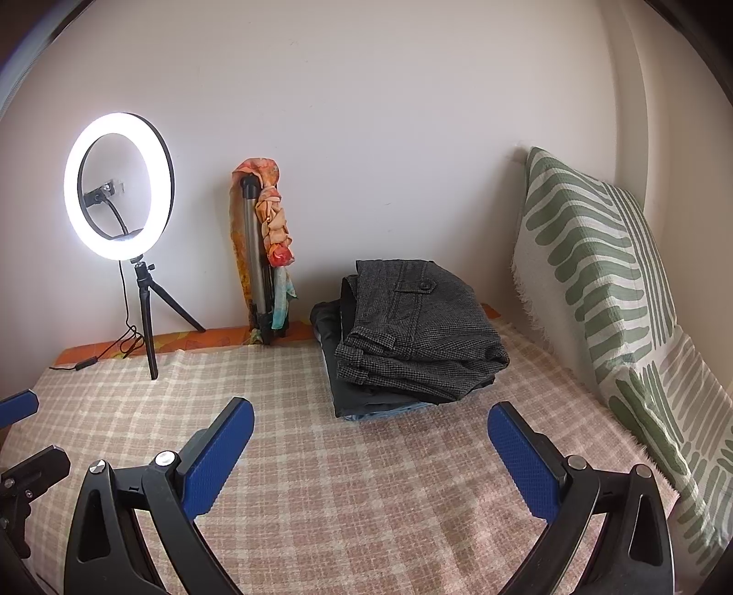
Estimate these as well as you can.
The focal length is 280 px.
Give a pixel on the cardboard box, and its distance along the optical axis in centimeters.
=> No cardboard box in view.
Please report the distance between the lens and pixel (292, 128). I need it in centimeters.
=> 40.4 cm.
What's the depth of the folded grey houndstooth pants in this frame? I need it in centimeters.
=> 35.7 cm.
